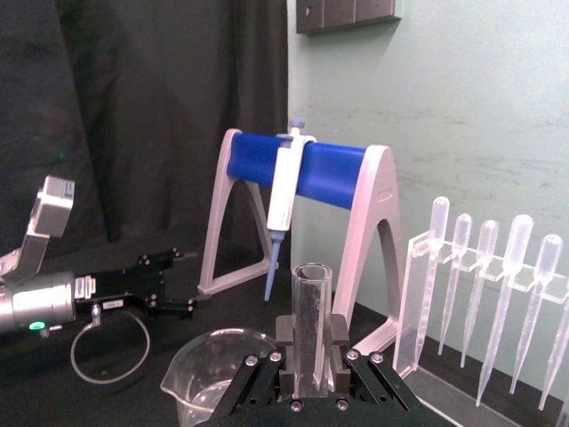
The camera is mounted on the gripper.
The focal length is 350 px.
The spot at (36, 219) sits 306 mm from the camera.
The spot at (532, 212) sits 623 mm from the camera.
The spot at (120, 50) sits 720 mm from the camera.
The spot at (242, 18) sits 829 mm from the camera.
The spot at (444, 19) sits 652 mm from the camera.
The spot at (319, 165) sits 423 mm from the camera.
